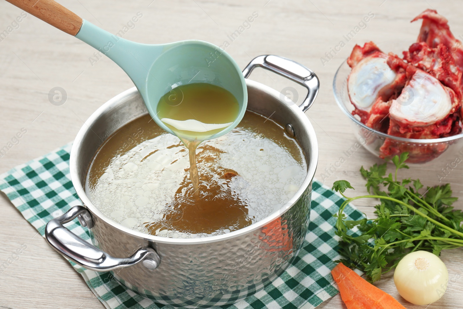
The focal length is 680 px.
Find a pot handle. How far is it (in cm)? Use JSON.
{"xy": [89, 250], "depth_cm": 61.9}
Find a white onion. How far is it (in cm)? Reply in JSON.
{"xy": [421, 277], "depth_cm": 69.1}
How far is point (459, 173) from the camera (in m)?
0.834
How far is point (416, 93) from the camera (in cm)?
79.5
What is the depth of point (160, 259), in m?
0.638
